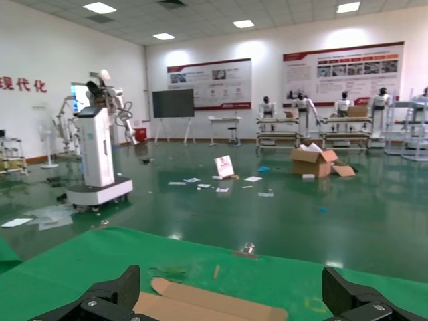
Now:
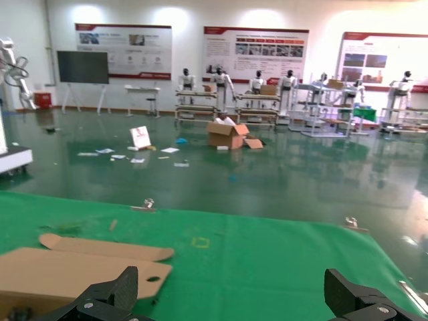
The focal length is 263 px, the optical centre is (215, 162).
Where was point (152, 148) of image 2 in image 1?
[236, 177]
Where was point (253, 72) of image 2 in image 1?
[338, 94]
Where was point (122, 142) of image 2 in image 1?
[206, 171]
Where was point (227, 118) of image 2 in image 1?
[312, 144]
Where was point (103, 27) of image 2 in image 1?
[189, 66]
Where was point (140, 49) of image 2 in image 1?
[222, 83]
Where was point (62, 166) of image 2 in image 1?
[155, 195]
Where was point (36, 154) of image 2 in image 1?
[135, 183]
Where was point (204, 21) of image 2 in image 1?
[283, 48]
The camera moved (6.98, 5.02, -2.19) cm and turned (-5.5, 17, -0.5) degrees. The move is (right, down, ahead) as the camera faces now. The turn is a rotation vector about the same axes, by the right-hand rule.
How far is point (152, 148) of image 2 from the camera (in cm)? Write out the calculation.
Match in image 1: (236, 177)
Lens distortion: small
With the camera's turn undone = (236, 177) rotated by (5.5, -17, 0.5) degrees = (157, 151)
Shift in x = 157 − 152 = 5 px, too small to triangulate
Depth by eye ≈ 437.8 cm
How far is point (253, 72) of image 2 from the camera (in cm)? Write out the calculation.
Match in image 1: (338, 94)
Lens distortion: small
With the camera's turn undone = (338, 94) rotated by (5.5, -17, 0.5) degrees = (255, 74)
Shift in x = 255 − 253 = 2 px, too small to triangulate
Depth by eye ≈ 707.2 cm
